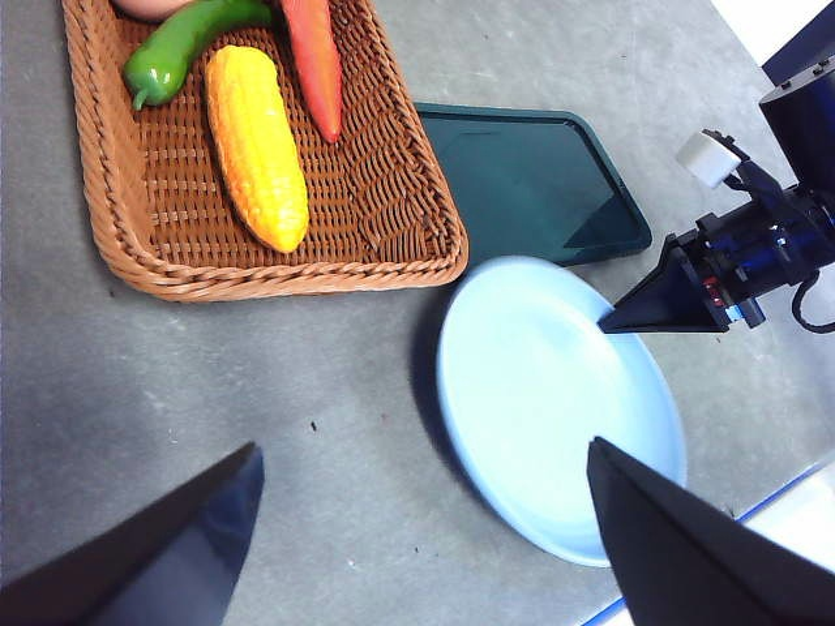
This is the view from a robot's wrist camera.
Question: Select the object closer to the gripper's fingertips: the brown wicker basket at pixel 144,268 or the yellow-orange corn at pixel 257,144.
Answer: brown wicker basket

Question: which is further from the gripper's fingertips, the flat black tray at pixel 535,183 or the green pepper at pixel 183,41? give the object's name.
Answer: flat black tray

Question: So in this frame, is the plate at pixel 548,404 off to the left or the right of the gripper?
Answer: right

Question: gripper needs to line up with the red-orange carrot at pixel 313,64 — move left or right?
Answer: left

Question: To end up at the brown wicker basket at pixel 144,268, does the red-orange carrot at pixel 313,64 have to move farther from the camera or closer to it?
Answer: closer

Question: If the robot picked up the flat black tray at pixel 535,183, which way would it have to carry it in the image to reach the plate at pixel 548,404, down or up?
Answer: down

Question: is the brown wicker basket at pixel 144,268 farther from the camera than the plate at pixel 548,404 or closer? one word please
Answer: closer

